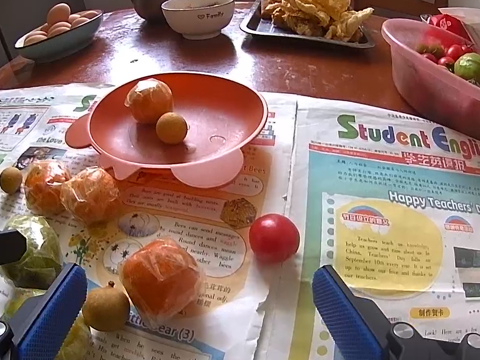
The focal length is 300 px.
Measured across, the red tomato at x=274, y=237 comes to 2.8 cm.
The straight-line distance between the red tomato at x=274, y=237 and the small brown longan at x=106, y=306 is 9.5 cm.
